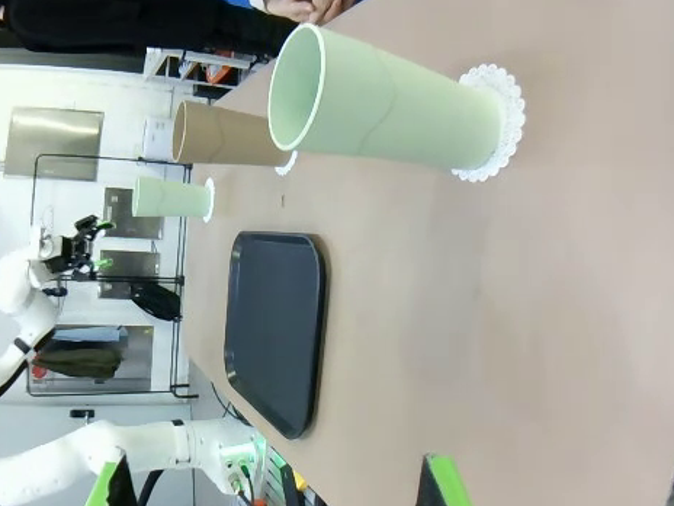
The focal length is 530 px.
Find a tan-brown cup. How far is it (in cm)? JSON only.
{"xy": [209, 134], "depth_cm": 64.7}
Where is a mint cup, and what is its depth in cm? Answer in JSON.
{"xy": [344, 98], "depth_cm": 29.4}
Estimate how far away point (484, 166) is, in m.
0.371
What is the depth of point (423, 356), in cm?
44.7
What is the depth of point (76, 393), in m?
4.324
